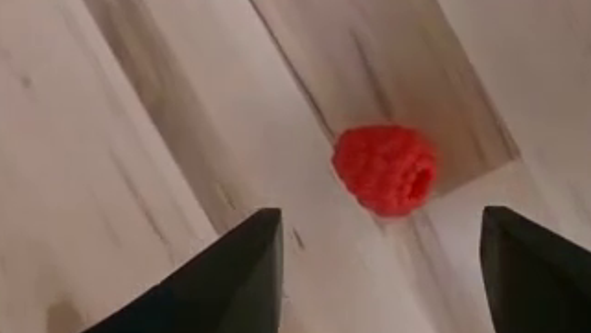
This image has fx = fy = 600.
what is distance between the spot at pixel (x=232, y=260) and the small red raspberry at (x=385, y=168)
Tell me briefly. roughly 6.8 centimeters
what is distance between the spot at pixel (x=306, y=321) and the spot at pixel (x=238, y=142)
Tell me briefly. roughly 5.7 centimeters
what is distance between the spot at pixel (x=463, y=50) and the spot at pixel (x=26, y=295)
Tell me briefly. roughly 15.9 centimeters
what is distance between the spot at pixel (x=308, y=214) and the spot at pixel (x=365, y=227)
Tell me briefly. roughly 1.7 centimeters
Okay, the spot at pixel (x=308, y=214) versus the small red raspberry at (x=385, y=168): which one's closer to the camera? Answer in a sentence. Pretty sure it's the small red raspberry at (x=385, y=168).
